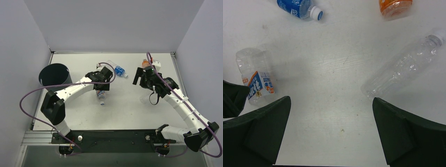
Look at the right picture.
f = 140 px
How far forward must the end effector still travel before its fingertips draw even with the orange-filled bottle near 395,7? Measure in centimetres. Just the number. 22.3
Say whether the arm needs to shift left or right to align with the blue-labelled bottle near 298,7. left
Checking: how far is the blue-labelled bottle near 298,7 from my camera right now? Measure in centimetres. Just the number. 33.1
Compute the distance along the gripper's forward axis from the finger tips to the labelled bottle near 255,82. Measure in centimetres. Just the number. 15.4
What's the horizontal offset of the labelled bottle near 255,82 from the tool tip in this view? Measure in centimetres. Just the number. Positive means left. 20.4
What's the left-right separation from the fingertips to the orange-filled bottle near 395,7? Measure in centimetres. Just the number. Positive means left. -13.3
